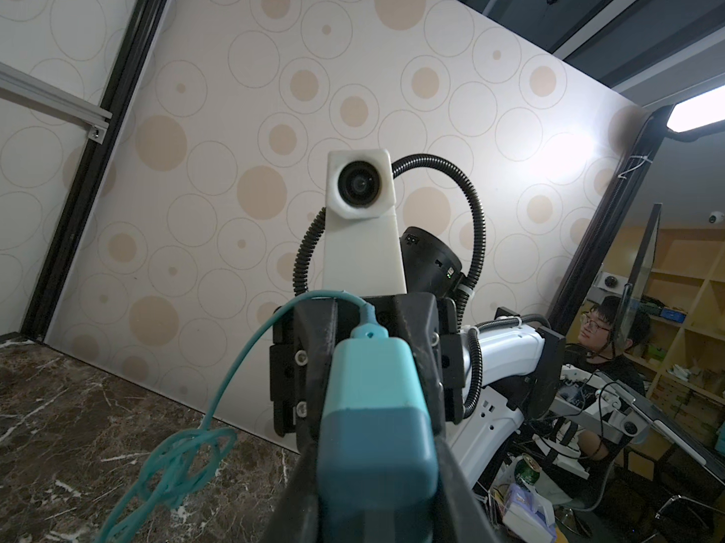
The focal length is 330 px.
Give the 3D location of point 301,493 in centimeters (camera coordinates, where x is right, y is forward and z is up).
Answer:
(-1.3, 7.3, -4.5)

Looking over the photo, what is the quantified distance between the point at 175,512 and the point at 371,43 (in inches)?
32.81

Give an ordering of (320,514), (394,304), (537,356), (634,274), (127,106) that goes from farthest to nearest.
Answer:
(127,106) > (634,274) > (537,356) > (394,304) > (320,514)

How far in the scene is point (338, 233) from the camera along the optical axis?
0.611ft

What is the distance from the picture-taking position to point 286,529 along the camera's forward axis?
2.55 inches

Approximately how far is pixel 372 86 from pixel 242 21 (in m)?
0.286

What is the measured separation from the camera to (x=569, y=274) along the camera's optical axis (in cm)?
73.5

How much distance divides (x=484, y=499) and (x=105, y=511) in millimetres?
748

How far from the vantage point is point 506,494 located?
817 millimetres

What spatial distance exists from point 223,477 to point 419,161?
0.576m

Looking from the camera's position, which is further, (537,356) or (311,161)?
(311,161)

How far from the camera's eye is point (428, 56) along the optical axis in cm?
69.0

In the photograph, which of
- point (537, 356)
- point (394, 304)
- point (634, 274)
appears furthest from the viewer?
point (634, 274)

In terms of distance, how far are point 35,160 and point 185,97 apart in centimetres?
27.3

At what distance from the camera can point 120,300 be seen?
738 mm

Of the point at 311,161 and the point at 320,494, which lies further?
the point at 311,161

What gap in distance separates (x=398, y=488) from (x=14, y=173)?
0.797 metres

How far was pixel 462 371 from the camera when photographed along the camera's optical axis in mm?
186

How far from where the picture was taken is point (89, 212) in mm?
712

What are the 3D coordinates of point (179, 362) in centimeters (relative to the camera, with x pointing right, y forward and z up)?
(-40.0, 75.3, -18.7)

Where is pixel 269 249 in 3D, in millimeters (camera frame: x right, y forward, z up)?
(-199, 729, 45)

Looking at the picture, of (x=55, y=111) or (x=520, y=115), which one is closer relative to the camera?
(x=55, y=111)

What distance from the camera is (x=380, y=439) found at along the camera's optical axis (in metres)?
0.077
